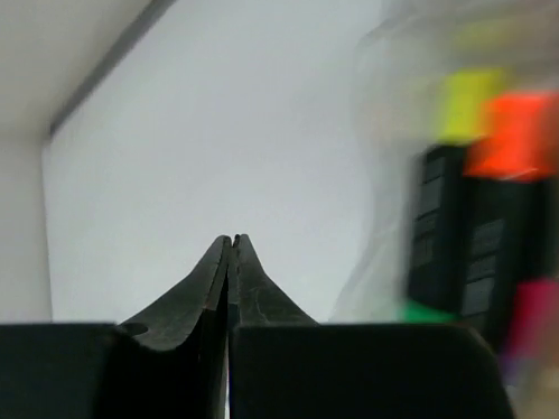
distance, fingertips to the orange cap - 11.8 cm
